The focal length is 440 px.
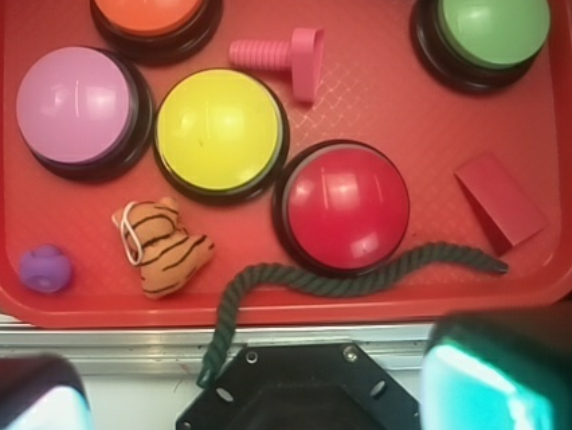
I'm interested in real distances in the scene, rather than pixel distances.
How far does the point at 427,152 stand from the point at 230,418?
0.21 m

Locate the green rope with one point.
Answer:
(351, 281)

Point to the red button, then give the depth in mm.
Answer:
[347,203], 259 mm

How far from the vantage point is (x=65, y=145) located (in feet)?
0.85

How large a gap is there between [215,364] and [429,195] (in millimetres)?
175

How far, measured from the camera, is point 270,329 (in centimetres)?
28.1

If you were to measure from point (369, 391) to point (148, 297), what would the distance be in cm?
14.9

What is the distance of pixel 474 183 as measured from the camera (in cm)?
29.3

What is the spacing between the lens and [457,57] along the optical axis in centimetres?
27.6

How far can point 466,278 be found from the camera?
298mm

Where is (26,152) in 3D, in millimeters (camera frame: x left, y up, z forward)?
(177, 43, 289)

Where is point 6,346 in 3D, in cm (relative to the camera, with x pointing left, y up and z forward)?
(19.4, -9.1, 28.8)

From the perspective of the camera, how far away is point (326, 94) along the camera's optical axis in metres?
0.30

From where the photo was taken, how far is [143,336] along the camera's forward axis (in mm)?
285

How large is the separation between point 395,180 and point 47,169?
0.733 ft

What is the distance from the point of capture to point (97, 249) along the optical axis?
0.29m
